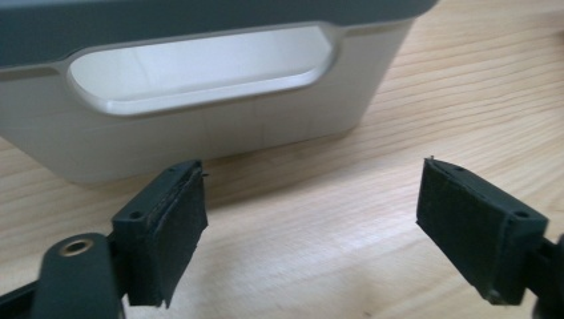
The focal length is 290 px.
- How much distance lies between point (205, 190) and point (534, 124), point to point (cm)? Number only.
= 20.8
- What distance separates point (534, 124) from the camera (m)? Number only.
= 0.184
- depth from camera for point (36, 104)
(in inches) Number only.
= 3.6
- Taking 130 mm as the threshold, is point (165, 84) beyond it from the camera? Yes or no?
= Yes.
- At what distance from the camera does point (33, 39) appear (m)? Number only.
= 0.073
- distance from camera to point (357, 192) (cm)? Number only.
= 14.9
